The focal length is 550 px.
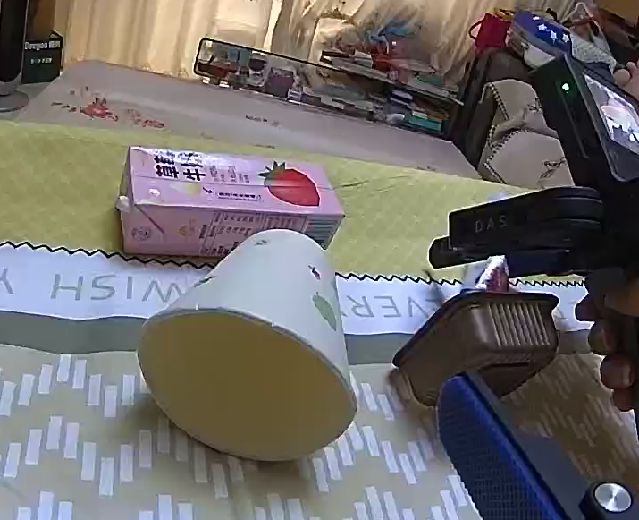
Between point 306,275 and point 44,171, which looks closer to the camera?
point 306,275

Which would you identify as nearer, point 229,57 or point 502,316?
point 502,316

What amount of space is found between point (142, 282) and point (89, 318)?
4.0 cm

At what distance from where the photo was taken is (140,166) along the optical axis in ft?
0.921

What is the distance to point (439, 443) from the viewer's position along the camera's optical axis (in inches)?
9.55

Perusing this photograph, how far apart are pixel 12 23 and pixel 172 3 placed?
2.812 ft

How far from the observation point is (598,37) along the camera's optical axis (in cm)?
239.2

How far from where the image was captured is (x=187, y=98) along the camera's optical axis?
211.5cm

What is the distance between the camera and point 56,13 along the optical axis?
233.5 cm

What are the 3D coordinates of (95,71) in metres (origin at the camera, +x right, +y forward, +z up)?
(-0.950, 2.128, 0.821)

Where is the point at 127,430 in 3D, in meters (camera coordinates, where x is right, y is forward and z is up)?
(-0.072, 0.195, -0.067)

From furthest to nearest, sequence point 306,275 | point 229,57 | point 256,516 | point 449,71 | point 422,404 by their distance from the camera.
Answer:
1. point 449,71
2. point 229,57
3. point 422,404
4. point 306,275
5. point 256,516

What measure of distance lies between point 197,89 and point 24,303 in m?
2.186

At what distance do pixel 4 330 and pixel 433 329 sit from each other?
0.629 ft

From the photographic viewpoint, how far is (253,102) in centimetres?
226.2

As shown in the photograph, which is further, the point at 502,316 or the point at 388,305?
the point at 388,305

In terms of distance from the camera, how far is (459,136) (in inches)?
99.10

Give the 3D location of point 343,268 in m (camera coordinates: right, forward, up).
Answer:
(0.015, 0.340, -0.005)

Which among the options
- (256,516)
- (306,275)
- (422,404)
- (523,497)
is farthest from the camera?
(422,404)

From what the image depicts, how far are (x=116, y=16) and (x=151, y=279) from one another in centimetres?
264.8

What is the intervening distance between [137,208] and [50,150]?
101mm

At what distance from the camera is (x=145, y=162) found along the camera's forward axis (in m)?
0.285

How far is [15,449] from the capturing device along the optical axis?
17.0 centimetres
